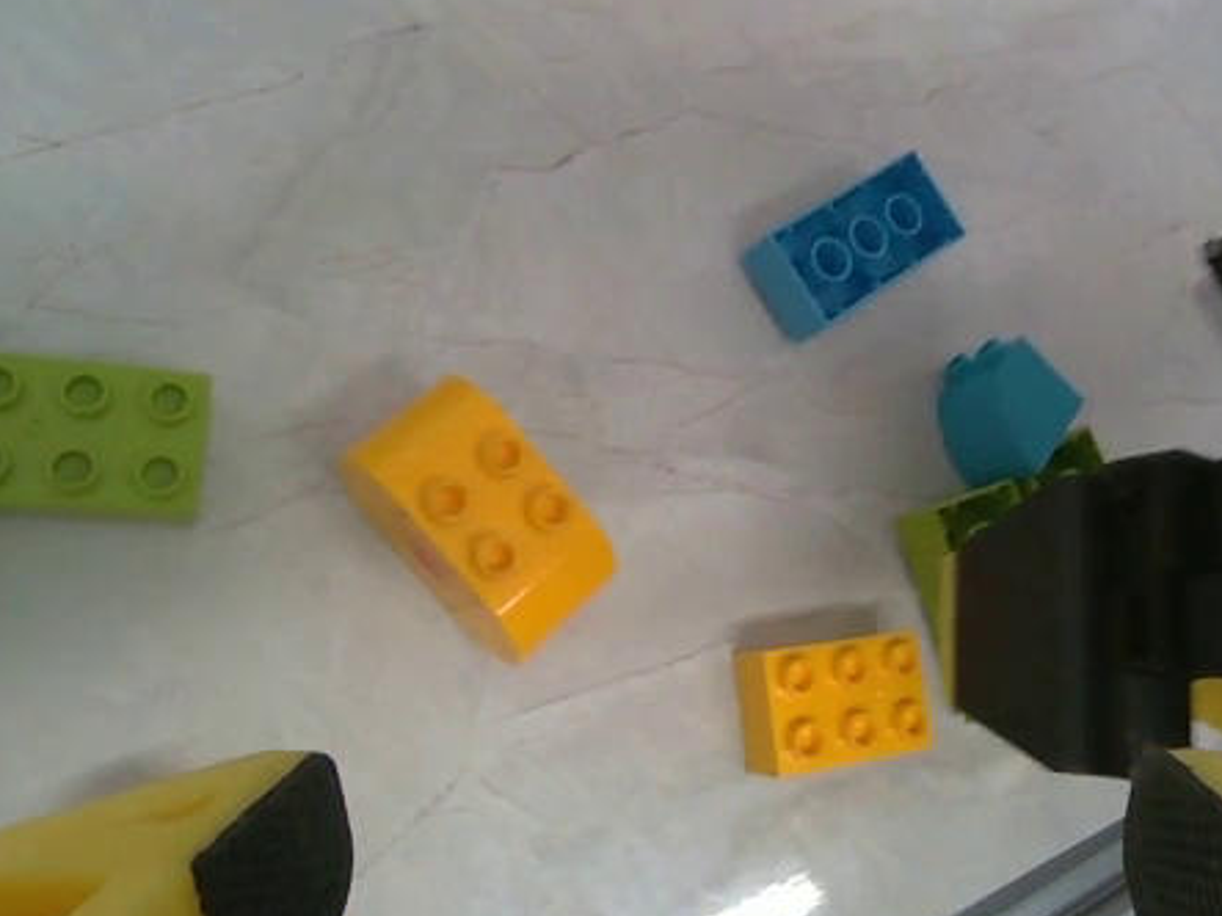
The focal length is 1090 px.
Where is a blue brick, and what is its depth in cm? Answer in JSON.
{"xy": [856, 241], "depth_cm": 32.8}
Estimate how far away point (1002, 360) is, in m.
0.32
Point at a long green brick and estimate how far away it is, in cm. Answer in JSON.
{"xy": [28, 431], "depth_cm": 22.0}
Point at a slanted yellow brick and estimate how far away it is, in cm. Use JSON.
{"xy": [478, 511], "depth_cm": 23.6}
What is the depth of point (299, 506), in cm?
25.7
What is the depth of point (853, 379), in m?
0.33
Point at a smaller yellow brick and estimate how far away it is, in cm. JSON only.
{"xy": [837, 699], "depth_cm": 28.4}
